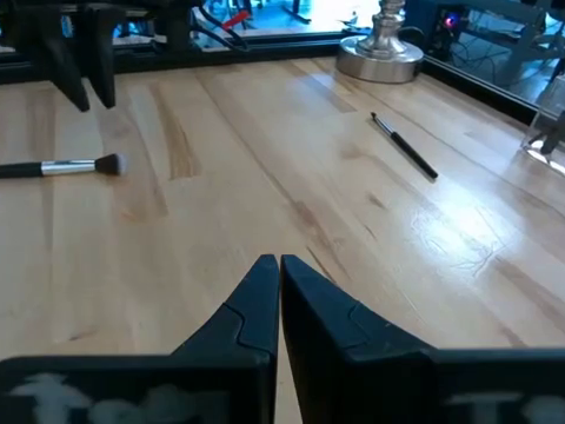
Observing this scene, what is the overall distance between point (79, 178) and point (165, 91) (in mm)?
210

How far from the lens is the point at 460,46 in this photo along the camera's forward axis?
11.320 ft

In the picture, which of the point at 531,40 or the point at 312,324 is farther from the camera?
the point at 531,40

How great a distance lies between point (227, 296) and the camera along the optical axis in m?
0.245

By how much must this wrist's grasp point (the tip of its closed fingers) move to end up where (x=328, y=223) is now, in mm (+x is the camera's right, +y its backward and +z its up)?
(36, -201, 9)

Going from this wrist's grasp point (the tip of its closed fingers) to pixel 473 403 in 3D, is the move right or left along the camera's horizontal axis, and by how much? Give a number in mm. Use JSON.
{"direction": "right", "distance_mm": 17}

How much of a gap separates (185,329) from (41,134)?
0.289m

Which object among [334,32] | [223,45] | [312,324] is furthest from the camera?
[334,32]

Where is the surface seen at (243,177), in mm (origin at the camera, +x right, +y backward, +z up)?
(-37, -351, 32)

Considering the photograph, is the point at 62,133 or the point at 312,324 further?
the point at 62,133

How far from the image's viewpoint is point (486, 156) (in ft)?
1.381

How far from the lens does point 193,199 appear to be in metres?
0.317

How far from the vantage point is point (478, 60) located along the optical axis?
10.981 ft

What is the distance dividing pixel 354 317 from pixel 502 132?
482 millimetres

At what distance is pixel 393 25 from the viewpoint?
56.4 centimetres

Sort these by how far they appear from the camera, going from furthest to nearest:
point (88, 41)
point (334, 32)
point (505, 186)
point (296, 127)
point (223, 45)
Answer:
point (334, 32) > point (223, 45) > point (296, 127) > point (505, 186) > point (88, 41)

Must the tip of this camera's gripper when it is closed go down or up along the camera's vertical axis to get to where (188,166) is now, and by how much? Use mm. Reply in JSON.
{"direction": "up", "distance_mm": 60}

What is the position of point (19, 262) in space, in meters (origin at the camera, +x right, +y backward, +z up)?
(-0.180, -0.245, -0.034)

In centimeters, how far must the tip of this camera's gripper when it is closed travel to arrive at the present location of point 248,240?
17.8

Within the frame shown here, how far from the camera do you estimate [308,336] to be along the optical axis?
0.077 m

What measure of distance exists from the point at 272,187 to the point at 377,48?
350 mm

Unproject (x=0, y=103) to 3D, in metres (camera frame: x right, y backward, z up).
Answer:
(-0.337, -0.424, 0.130)

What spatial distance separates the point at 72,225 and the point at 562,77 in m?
0.475

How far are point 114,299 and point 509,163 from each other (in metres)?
0.398

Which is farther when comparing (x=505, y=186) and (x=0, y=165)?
(x=505, y=186)

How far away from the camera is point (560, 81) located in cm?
39.5

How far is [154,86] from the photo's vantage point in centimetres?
49.7
